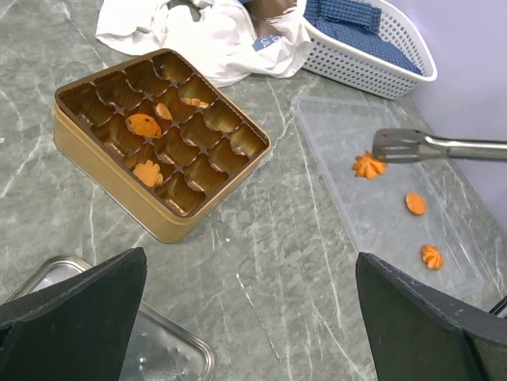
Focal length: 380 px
**With the gripper fixed, is moving the metal tray @ (168, 366) to the right what it would take to align them?
(a) No
(b) Yes**
b

**in the photo, which way should the gripper shift sideways to get in line with the square golden-brown divided tin @ (209, 145)?
(a) right
(b) left**
b

